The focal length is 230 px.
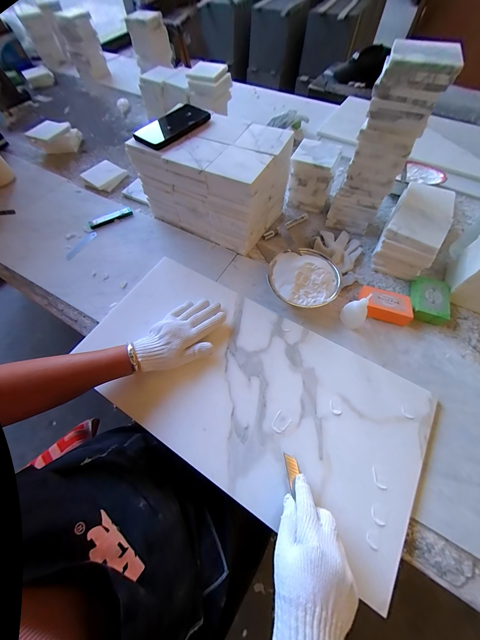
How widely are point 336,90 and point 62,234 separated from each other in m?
1.420

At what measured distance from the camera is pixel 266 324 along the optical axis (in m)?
0.468

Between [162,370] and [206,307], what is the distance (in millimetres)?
146

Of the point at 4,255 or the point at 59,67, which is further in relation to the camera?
the point at 59,67

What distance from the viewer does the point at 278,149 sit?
0.477m

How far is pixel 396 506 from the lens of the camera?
33.0cm

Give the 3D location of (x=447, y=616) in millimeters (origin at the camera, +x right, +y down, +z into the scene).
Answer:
(748, 1068, 836)

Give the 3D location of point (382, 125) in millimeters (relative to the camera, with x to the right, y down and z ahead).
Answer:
(268, -366, 435)

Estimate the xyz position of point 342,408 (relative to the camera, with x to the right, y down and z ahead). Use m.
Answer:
(0.173, 0.149, 0.392)

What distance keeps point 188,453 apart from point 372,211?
2.145ft

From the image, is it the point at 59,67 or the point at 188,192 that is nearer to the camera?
the point at 188,192

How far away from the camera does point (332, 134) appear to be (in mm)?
829

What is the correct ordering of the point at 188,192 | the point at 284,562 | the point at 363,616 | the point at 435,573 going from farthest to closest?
the point at 363,616 → the point at 188,192 → the point at 435,573 → the point at 284,562

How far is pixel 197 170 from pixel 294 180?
0.289 m

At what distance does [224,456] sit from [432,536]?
0.313m

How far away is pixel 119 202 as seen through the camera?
0.690m

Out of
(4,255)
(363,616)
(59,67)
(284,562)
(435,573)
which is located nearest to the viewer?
(284,562)

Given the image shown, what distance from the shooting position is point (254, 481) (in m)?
0.349

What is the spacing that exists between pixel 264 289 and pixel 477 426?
43.7cm

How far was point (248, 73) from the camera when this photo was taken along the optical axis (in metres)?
1.911

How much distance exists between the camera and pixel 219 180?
1.450ft

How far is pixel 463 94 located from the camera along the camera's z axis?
105.0 cm

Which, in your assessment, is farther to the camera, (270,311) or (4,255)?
(4,255)
